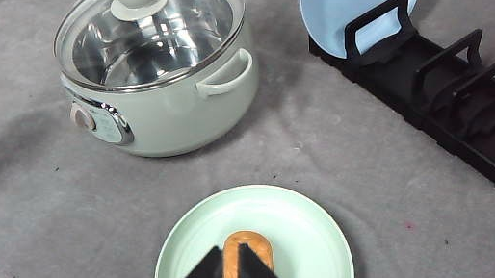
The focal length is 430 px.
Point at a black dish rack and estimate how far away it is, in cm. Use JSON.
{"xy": [437, 80], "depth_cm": 56.7}
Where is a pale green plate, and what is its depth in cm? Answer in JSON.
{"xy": [313, 263], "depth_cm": 45.0}
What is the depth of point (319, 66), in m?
0.64
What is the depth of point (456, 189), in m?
0.48
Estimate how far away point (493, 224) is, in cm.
45.0
